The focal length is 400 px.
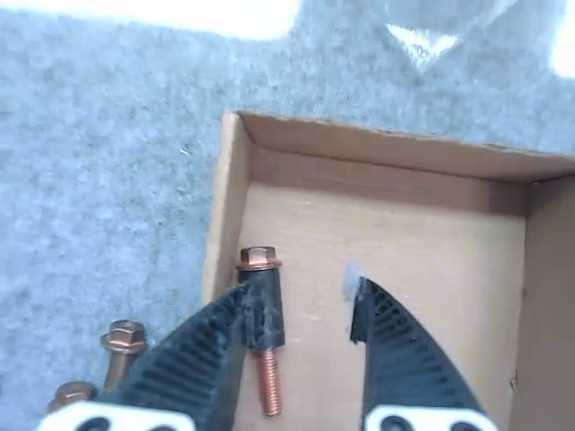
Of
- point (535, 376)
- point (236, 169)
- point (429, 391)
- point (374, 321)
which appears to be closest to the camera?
point (429, 391)

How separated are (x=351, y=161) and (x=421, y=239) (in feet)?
0.168

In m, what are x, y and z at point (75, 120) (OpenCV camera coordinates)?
(-0.106, -0.046, 0.194)

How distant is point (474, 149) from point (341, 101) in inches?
2.83

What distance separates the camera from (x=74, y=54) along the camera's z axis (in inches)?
7.68

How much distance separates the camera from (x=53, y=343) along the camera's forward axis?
0.622ft

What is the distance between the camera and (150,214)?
7.64 inches

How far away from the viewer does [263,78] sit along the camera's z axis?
7.83 inches

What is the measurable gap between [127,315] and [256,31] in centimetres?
15.0

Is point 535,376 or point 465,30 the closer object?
point 535,376

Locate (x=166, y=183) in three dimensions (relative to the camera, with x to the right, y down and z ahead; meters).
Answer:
(-0.063, -0.016, 0.195)

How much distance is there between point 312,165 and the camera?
197 millimetres

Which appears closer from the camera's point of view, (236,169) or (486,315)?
(236,169)

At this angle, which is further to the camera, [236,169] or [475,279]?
[475,279]

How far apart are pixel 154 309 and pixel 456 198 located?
155mm

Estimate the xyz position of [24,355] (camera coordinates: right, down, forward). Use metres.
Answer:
(-0.127, 0.065, 0.189)

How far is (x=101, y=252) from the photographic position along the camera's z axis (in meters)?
0.192

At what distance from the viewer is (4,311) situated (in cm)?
18.9

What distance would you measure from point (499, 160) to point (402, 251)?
60 millimetres

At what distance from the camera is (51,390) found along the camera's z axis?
0.189 meters

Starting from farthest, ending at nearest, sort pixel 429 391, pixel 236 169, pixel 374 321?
pixel 236 169 → pixel 374 321 → pixel 429 391

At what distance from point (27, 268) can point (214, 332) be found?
13.7cm

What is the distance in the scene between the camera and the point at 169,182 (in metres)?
0.195
